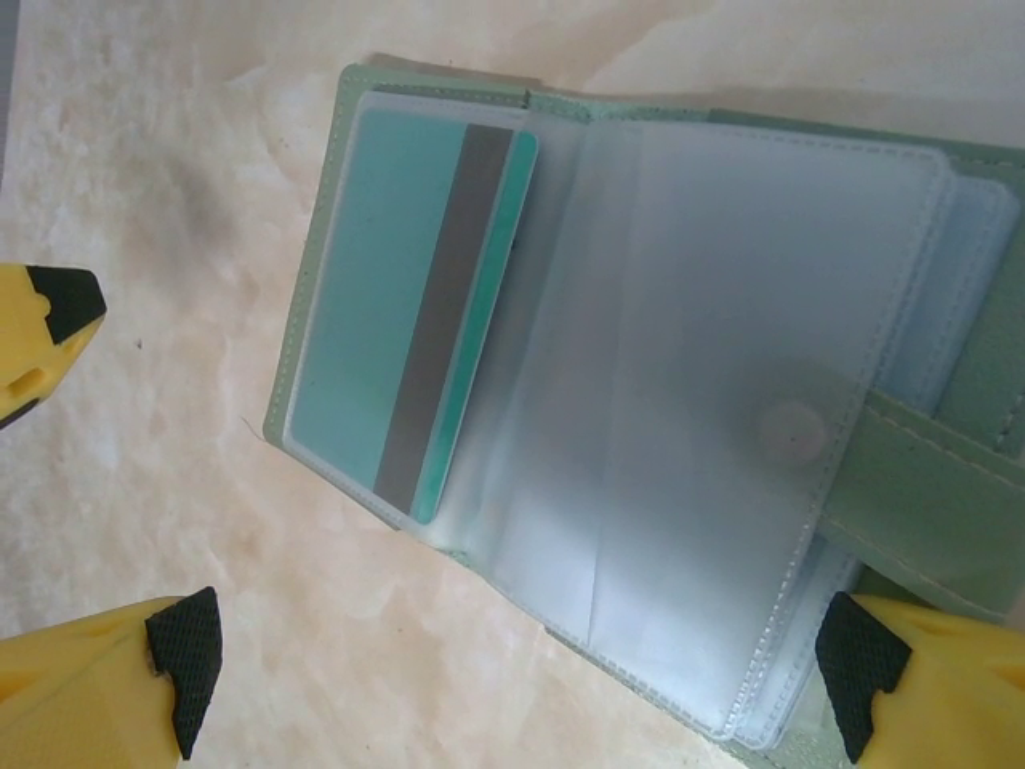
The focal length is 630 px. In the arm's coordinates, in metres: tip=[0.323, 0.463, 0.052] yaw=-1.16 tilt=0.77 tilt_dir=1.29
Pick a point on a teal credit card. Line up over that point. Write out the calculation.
Teal credit card: at (420, 303)
Going straight down, the gripper lands at: (605, 585)
Gap right in the image ≈ -0.043 m
Gap up in the image ≈ 0.056 m
Image right, in the arm's axes = (cos(yaw), sin(yaw)) = (cos(-1.16), sin(-1.16)) = (0.399, -0.917)
Image up, in the arm's axes = (-sin(yaw), cos(yaw)) = (0.917, 0.399)
Move = gap right · image right + gap up · image up = -0.043 · (0.399, -0.917) + 0.056 · (0.917, 0.399) = (0.034, 0.062) m
Target = tip + move = (0.323, 0.463) + (0.034, 0.062) = (0.357, 0.525) m
Length of the move = √(0.034² + 0.062²) = 0.071 m
Lined up before the move (within 0.02 m)? 0.071 ≥ 0.02, so no
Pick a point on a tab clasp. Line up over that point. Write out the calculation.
Tab clasp: at (937, 481)
Going straight down, the gripper lands at: (605, 585)
Gap right in the image ≈ 0.050 m
Gap up in the image ≈ 0.023 m
Image right, in the arm's axes = (cos(yaw), sin(yaw)) = (cos(-1.16), sin(-1.16)) = (0.399, -0.917)
Image up, in the arm's axes = (-sin(yaw), cos(yaw)) = (0.917, 0.399)
Move = gap right · image right + gap up · image up = 0.050 · (0.399, -0.917) + 0.023 · (0.917, 0.399) = (0.041, -0.037) m
Target = tip + move = (0.323, 0.463) + (0.041, -0.037) = (0.364, 0.426) m
Length of the move = √(0.041² + (-0.037)²) = 0.055 m
Lined up before the move (within 0.02 m)? 0.055 ≥ 0.02, so no
